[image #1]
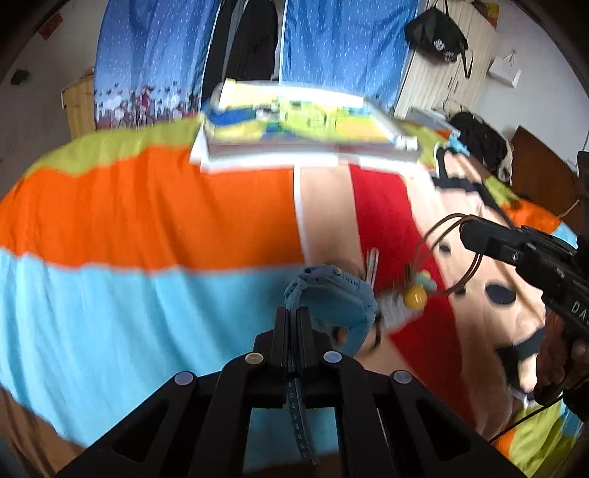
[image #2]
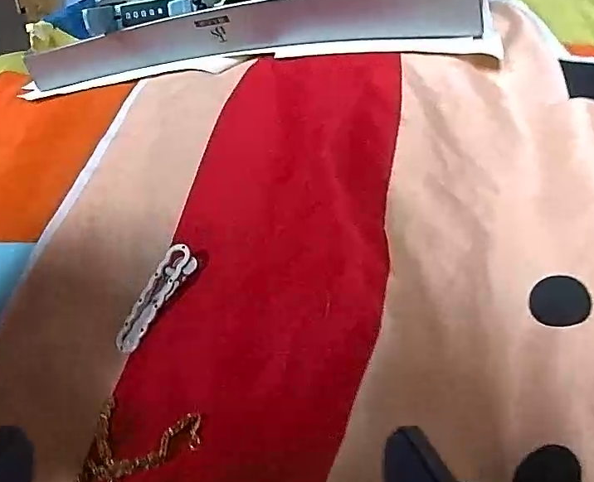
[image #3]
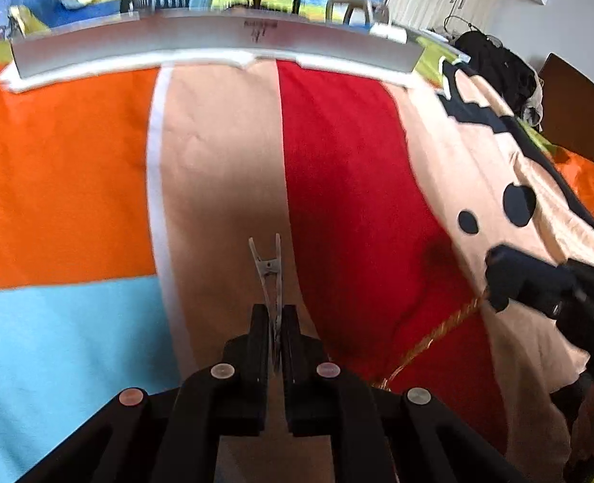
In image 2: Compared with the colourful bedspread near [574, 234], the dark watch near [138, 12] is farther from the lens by 0.117 m.
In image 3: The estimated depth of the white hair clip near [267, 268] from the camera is 0.140 m.
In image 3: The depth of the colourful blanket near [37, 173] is 0.113 m.
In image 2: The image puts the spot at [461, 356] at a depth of 0.184 m.
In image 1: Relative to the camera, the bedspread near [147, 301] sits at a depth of 0.196 m.
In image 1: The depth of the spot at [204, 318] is 0.202 m.
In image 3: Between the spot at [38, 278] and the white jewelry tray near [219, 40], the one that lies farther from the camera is the white jewelry tray near [219, 40].
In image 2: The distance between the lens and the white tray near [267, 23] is 0.292 m.
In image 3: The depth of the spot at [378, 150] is 0.194 m.
